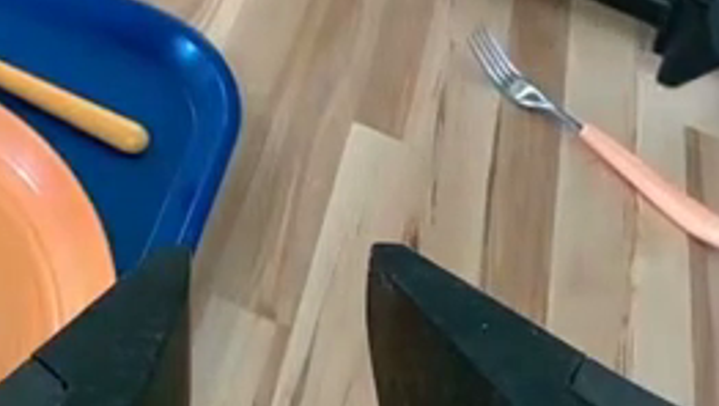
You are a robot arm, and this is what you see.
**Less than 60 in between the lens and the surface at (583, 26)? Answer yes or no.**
Yes

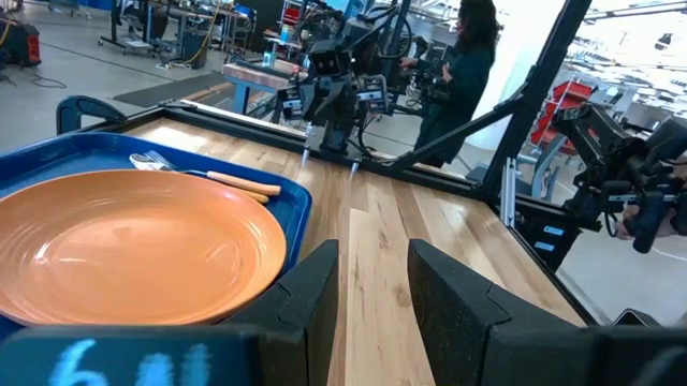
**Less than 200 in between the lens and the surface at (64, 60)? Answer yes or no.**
Yes

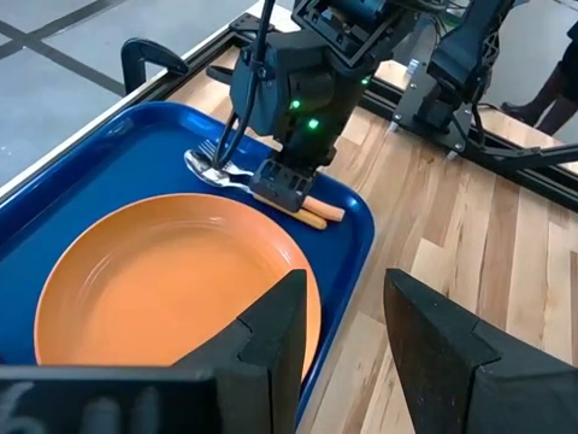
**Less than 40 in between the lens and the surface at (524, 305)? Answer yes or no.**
Yes

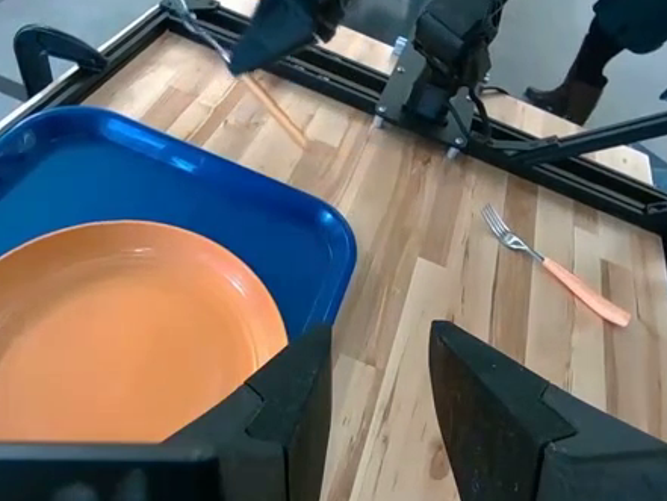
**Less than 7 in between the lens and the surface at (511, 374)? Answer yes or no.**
Yes

